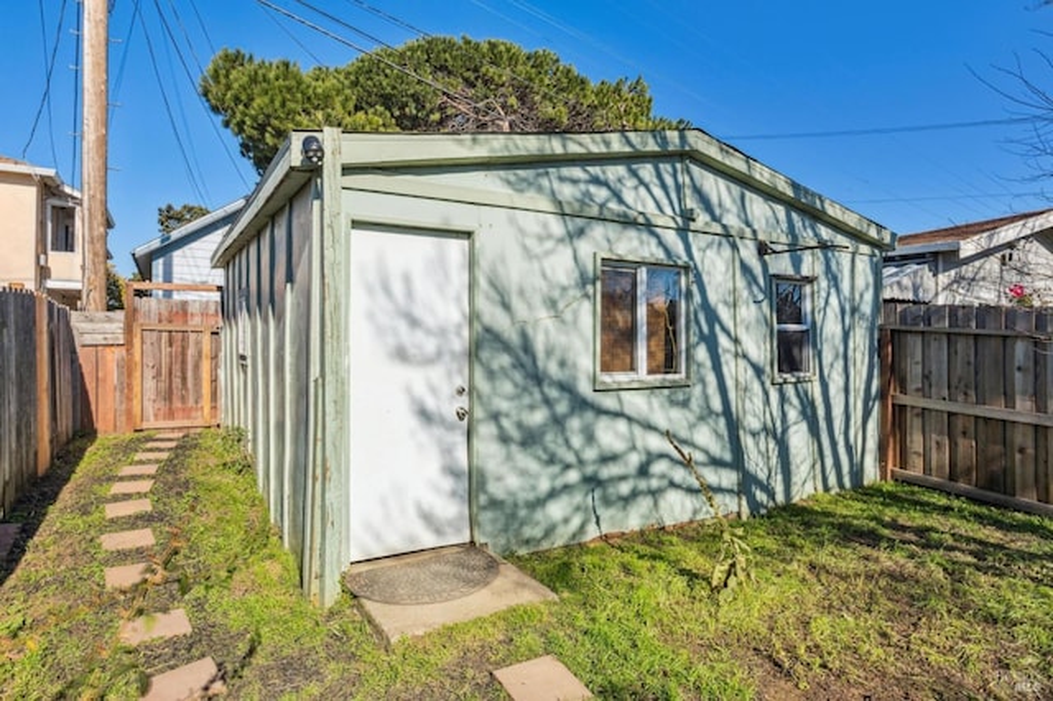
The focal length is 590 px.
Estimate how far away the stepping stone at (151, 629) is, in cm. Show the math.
Edge pixels: (119, 635), (189, 620)
True size: about 37.0 cm
Size in pixels = sqrt((189 - 119)^2 + (635 - 620)^2) = 72 px
Distance from the camera = focal length * true size / size in pixels = 590 * 37.0 / 72 = 303.2 cm
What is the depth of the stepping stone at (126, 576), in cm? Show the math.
Edge pixels: (104, 579), (147, 573)
True size: about 28.0 cm
Size in pixels = sqrt((147 - 104)^2 + (579 - 573)^2) = 43 px
Distance from the camera = focal length * true size / size in pixels = 590 * 28.0 / 43 = 384.2 cm
